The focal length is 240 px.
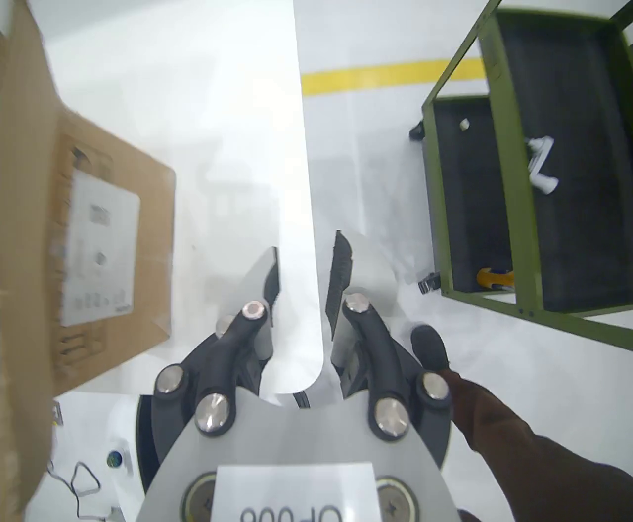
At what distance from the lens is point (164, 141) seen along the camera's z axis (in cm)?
32.9

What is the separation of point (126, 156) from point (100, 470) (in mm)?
1464

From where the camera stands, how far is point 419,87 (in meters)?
0.902

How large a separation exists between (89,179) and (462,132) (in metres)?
0.987

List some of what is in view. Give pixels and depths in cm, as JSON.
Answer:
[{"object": "green metal-framed cart", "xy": [519, 238], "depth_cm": 45.4}]

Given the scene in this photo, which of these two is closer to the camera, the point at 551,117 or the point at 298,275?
the point at 298,275

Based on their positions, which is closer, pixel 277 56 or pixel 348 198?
pixel 277 56

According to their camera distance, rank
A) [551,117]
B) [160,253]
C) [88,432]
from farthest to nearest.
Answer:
[88,432] → [551,117] → [160,253]

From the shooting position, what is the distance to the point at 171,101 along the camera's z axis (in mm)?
329

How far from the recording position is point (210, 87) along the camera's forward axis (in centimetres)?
32.5

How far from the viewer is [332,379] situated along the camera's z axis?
885mm

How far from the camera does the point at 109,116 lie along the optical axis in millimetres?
336

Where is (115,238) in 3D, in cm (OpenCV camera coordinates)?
(-19.0, -1.6, 23.1)

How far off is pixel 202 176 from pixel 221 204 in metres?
0.049

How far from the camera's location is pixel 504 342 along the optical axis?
0.862 metres

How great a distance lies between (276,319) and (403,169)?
820 mm

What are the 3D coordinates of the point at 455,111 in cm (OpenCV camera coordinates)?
(50.8, -48.6, 77.3)

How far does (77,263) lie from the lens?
0.623 feet
